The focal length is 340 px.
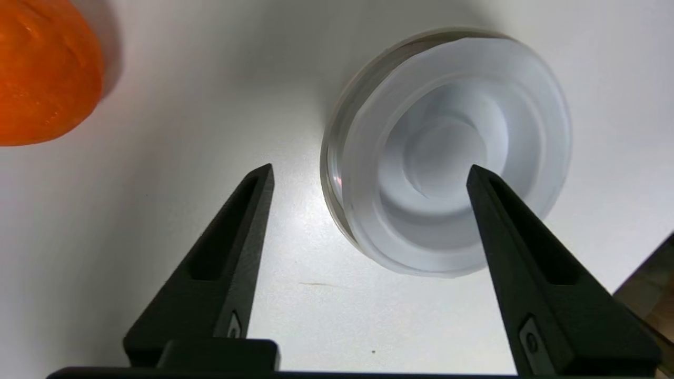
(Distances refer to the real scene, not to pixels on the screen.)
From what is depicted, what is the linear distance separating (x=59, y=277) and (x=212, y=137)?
133 millimetres

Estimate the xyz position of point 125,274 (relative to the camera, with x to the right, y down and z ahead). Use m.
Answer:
(-0.137, 0.051, 0.218)

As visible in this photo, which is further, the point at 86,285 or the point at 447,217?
the point at 86,285

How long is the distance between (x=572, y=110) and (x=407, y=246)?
6.13 inches

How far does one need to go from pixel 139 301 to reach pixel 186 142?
0.372ft

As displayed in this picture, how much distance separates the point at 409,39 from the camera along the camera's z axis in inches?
7.68

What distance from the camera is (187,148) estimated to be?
19.9cm

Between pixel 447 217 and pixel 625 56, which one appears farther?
pixel 625 56

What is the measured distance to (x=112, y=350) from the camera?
0.233 m

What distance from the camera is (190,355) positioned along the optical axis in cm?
6.2

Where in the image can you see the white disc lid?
(453,157)

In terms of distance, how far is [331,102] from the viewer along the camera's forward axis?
0.202 m

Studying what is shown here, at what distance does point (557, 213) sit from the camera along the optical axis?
0.802 ft

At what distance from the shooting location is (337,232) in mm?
228

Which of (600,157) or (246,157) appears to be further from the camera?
(600,157)

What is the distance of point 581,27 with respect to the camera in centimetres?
20.6

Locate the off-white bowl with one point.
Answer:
[333, 157]

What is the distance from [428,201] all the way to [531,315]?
0.280ft

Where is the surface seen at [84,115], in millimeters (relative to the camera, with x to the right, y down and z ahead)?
(-119, -37, 158)
